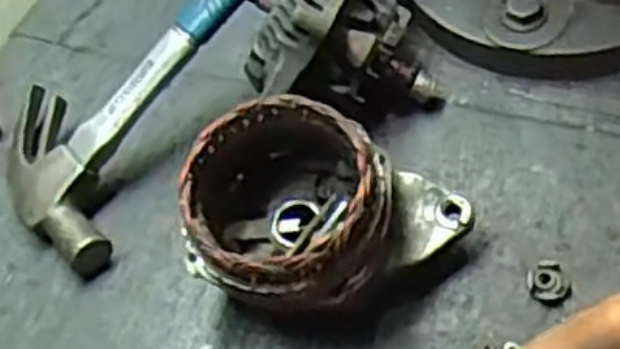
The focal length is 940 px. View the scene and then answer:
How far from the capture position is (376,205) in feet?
1.724

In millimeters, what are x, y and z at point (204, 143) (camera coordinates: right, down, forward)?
(-58, -18, 549)

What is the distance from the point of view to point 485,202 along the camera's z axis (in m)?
0.617

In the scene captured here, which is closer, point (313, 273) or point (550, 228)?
point (313, 273)

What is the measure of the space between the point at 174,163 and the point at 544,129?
10.38 inches

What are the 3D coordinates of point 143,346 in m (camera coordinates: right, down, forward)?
(-0.099, 0.105, 0.603)

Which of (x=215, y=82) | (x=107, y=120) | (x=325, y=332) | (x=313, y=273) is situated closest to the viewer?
(x=313, y=273)

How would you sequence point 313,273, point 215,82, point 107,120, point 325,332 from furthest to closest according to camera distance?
point 215,82 > point 107,120 > point 325,332 > point 313,273

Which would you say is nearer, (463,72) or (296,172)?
(296,172)

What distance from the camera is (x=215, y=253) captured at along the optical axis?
20.20 inches

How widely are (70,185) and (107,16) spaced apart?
0.722 feet

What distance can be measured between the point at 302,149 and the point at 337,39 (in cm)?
8.1

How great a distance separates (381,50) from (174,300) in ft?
0.682

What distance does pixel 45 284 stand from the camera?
2.120 feet

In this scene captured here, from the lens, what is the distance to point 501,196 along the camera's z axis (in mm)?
617

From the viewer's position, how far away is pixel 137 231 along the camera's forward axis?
65.7cm

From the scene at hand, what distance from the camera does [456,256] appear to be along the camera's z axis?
59.4cm

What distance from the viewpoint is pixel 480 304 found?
57.4 cm

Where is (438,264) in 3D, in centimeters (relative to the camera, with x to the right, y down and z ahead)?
(8.2, 5.7, 59.4)

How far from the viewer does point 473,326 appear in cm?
56.7

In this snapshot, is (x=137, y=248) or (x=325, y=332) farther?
(x=137, y=248)

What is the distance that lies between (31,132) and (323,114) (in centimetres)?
24.9

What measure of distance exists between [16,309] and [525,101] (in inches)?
14.43
